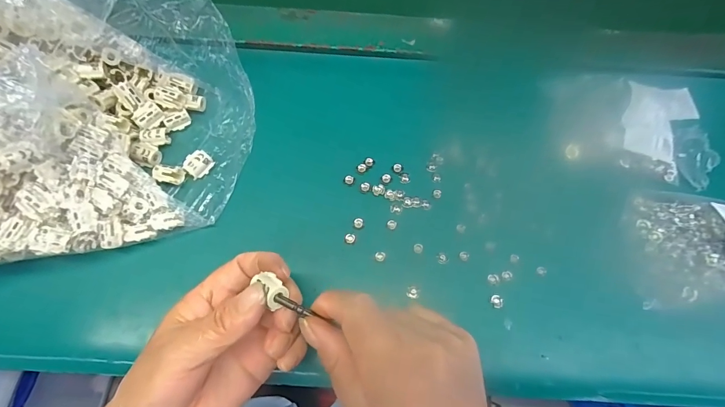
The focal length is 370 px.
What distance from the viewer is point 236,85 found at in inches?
12.88

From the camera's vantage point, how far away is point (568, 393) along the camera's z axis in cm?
26.1

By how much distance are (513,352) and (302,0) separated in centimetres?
51.0

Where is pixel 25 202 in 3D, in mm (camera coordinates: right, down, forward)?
(-233, -1, 252)

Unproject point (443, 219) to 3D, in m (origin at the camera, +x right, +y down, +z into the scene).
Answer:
(0.069, 0.014, 0.309)

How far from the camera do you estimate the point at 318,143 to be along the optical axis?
1.078 ft

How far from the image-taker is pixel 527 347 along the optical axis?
0.884 ft

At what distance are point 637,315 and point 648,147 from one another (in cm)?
14.6

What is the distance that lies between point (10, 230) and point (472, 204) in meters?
0.343

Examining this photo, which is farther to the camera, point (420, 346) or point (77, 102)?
point (77, 102)

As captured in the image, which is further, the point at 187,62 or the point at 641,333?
the point at 187,62

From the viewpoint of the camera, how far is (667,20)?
26.85 inches

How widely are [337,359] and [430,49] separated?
0.313 m

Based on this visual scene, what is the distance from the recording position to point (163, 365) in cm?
19.4

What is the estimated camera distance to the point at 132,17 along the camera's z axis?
0.275 meters

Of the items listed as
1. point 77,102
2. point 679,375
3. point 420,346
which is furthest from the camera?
point 77,102

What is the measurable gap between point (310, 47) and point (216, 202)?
18.2cm

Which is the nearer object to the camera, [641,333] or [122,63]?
[641,333]

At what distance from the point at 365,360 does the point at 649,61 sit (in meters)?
0.473

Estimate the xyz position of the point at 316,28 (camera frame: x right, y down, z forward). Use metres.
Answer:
(-0.047, -0.180, 0.374)

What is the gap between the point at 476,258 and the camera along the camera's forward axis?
294mm

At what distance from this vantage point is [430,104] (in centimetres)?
35.0

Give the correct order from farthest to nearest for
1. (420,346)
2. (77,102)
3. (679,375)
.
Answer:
(77,102), (679,375), (420,346)
